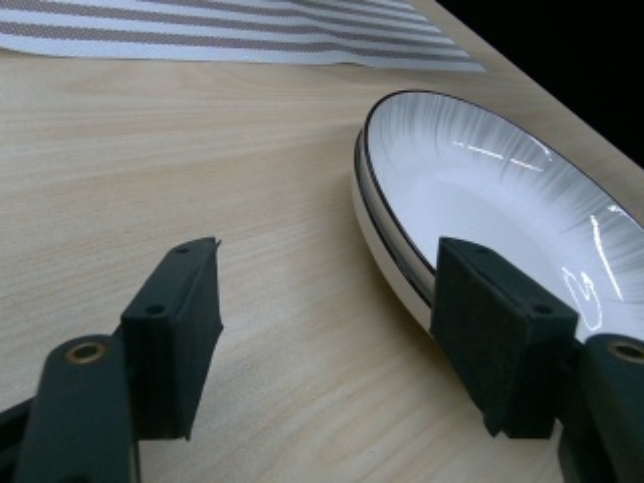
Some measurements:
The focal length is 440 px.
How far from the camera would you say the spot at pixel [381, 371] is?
approximately 16.2 cm
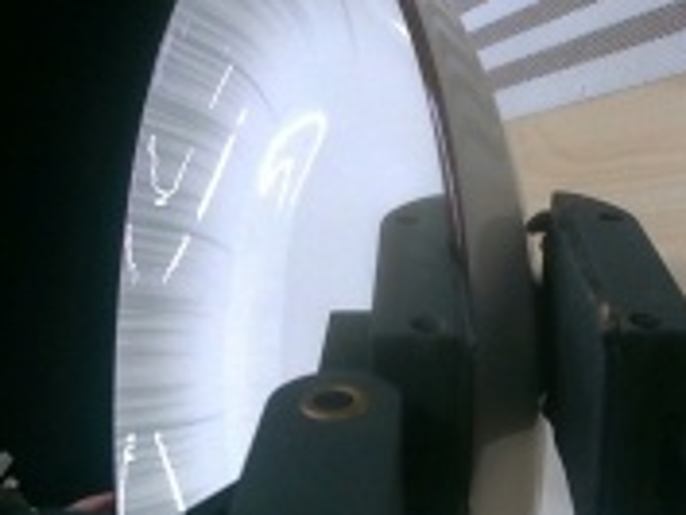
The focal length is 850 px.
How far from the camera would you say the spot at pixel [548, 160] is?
approximately 31.0 cm
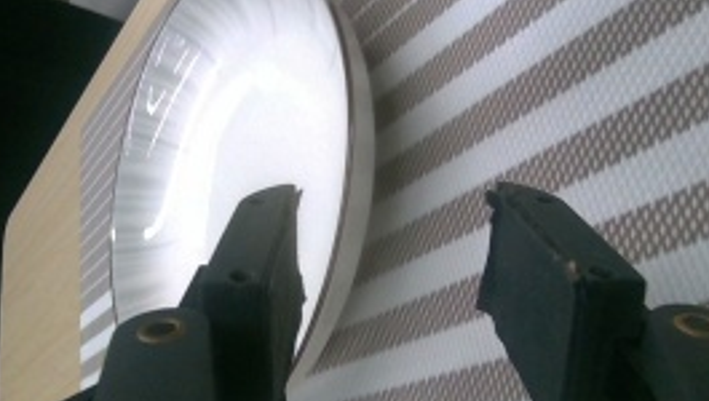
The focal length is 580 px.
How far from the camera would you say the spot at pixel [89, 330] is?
approximately 38.7 cm
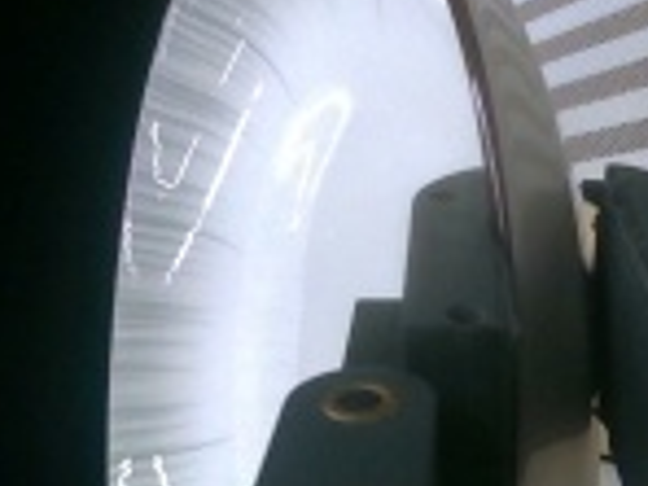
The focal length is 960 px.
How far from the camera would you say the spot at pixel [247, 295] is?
approximately 23.3 cm
